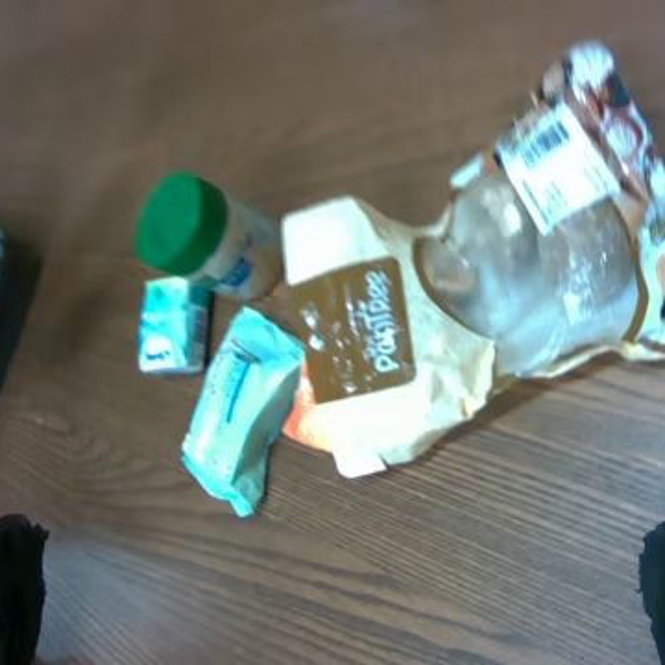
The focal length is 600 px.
- State whether the snack packet located at (244,403) appears left or right of the gripper.
- Left
- Measured only along the gripper's pointing direction, how far away from the fingertips is the snack packet located at (244,403)?
- ~24.9 cm
